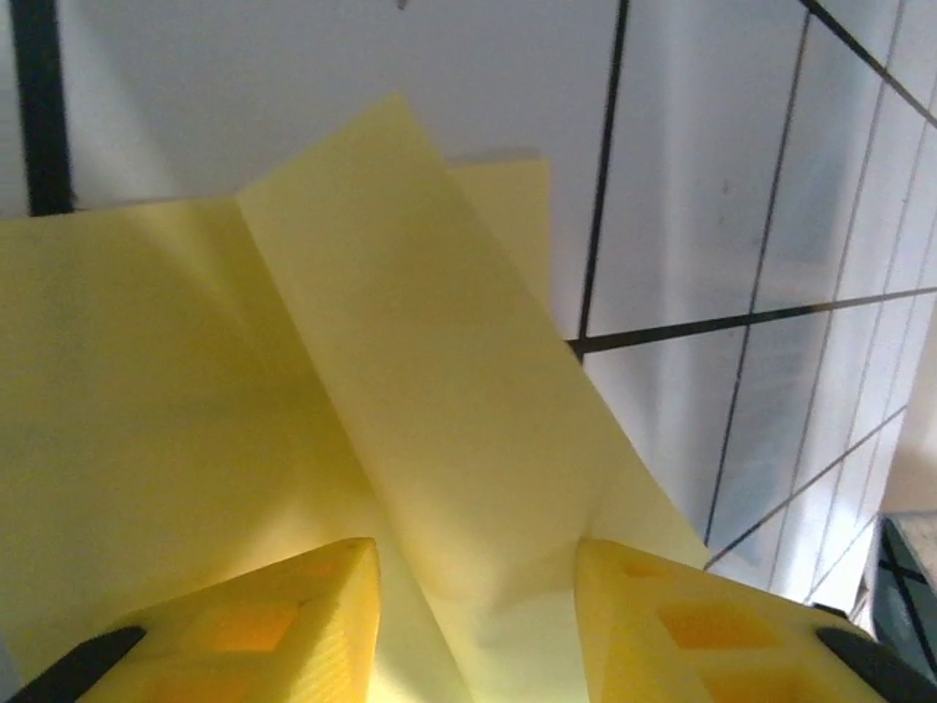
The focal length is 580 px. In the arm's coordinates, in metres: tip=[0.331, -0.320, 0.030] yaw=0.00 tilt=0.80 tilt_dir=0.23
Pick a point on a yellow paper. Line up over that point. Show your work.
Yellow paper: at (489, 445)
Going straight down, the gripper lands at: (474, 565)
Gap right in the picture: about 0.003 m
Gap up in the picture: about 0.020 m
Picture right, in the arm's axes = (cos(yaw), sin(yaw)) = (cos(0.00), sin(0.00)) = (1.000, 0.000)
Picture up, in the arm's axes = (-sin(yaw), cos(yaw)) = (0.000, 1.000)
Move = gap right * picture right + gap up * picture up = 0.003 * (1.000, 0.000) + 0.020 * (0.000, 1.000) = (0.003, 0.020) m
New position = tip + move = (0.331, -0.320) + (0.003, 0.020) = (0.334, -0.300) m
Length of the move = sqrt(0.003^2 + 0.020^2) = 0.02022 m
Lined up to begin with (within 0.02 m)? 0.02022 >= 0.02, so no
